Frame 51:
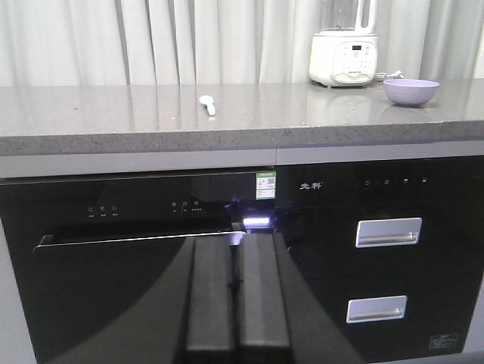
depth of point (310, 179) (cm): 85.9
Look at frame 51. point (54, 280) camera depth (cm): 84.3
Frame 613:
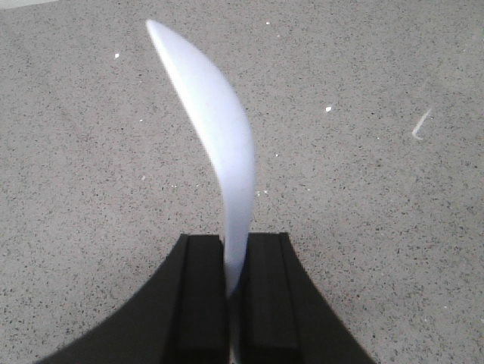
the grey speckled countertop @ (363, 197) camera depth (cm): 38.0
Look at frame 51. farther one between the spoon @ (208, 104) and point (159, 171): spoon @ (208, 104)
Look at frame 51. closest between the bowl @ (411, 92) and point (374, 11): bowl @ (411, 92)
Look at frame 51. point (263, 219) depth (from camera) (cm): 87.7
